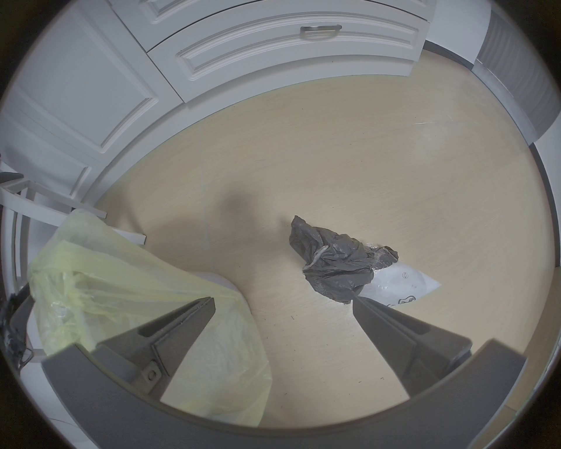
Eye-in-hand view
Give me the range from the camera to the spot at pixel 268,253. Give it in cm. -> 26.9 cm
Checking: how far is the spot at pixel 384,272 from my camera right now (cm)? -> 16.7 cm
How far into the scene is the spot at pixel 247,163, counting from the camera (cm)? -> 31.8 cm
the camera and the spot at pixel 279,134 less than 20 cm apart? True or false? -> False
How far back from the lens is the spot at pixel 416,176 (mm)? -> 250 mm
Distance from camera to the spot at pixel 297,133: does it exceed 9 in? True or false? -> True
